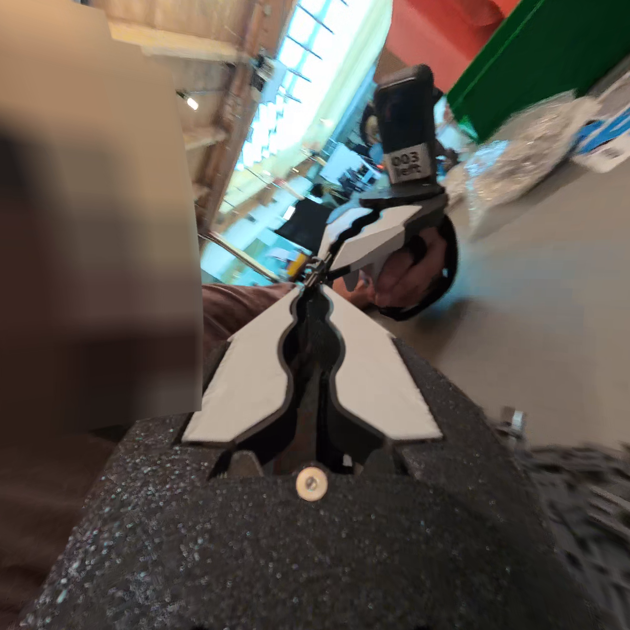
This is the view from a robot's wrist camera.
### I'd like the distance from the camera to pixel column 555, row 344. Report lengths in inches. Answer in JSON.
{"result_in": 6}

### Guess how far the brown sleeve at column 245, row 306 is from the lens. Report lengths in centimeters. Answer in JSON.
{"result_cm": 48}

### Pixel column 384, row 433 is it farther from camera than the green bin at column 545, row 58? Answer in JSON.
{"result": false}

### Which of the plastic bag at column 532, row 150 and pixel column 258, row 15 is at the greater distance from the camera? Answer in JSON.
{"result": "pixel column 258, row 15"}

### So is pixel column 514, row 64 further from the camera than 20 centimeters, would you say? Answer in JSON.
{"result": true}

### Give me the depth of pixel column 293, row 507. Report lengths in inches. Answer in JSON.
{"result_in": 2}

